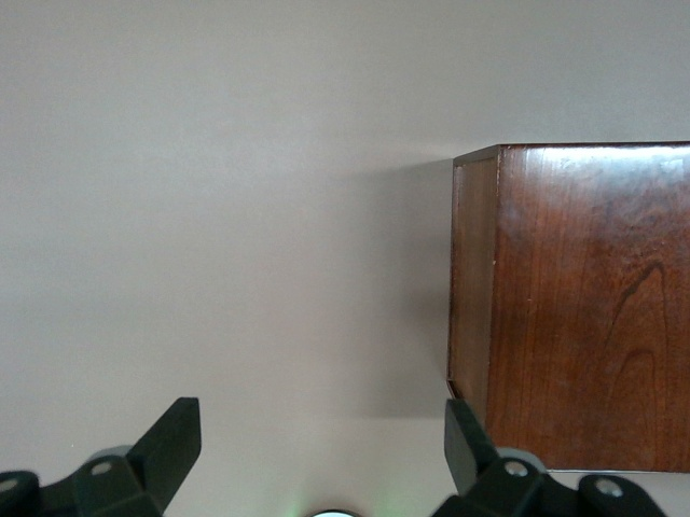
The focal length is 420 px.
| spatial distance the box at (583, 313) to the point at (154, 409) | 64.8 centimeters |
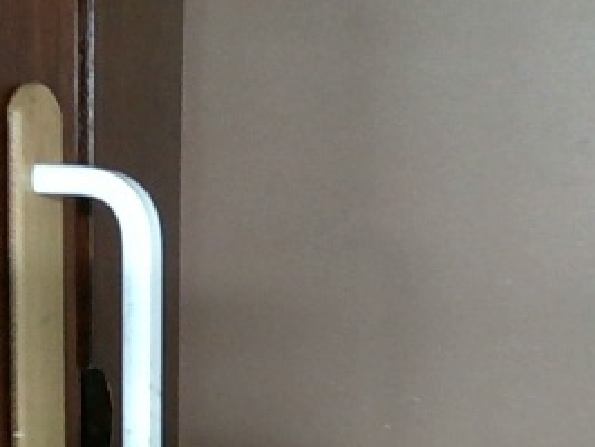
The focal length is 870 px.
| spatial distance the drawer at (34, 423) to the point at (459, 61) | 22.5 centimeters |
